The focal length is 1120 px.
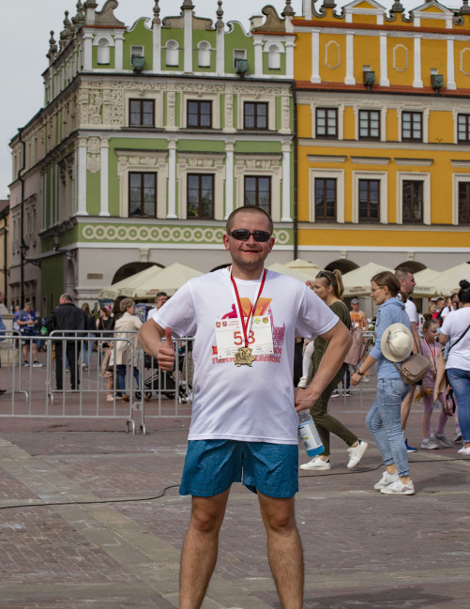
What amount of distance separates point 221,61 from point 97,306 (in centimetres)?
1097

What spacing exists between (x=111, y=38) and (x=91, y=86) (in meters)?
2.07

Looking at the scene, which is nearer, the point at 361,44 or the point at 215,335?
the point at 215,335

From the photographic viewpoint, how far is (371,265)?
35523 millimetres

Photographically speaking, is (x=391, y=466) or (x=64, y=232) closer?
(x=391, y=466)

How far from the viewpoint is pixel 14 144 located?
63488mm

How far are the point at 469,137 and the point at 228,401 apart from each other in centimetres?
4413

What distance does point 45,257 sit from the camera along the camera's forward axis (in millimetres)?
52182

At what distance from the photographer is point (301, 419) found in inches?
218

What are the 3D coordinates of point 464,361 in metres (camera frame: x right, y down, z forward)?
(2.49, 0.62, 12.11)

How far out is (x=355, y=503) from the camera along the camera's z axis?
8934mm

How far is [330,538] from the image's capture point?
24.6 ft

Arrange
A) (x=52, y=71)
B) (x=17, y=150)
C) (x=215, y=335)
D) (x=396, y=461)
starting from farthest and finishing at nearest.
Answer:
(x=17, y=150) → (x=52, y=71) → (x=396, y=461) → (x=215, y=335)

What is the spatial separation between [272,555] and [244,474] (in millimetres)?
375

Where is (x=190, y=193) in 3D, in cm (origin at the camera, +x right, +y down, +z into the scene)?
(-176, -442, 4472)

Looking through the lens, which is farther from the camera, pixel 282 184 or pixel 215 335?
pixel 282 184

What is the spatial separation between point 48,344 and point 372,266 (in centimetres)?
2163

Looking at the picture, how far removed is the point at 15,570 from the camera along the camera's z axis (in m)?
6.46

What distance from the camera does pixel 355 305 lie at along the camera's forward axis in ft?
95.1

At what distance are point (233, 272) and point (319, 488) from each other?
5020mm

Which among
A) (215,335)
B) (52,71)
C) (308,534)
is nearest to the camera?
(215,335)

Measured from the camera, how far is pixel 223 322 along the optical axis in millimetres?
4968

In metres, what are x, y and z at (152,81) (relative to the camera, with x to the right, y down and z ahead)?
(-3.24, -8.75, 43.93)
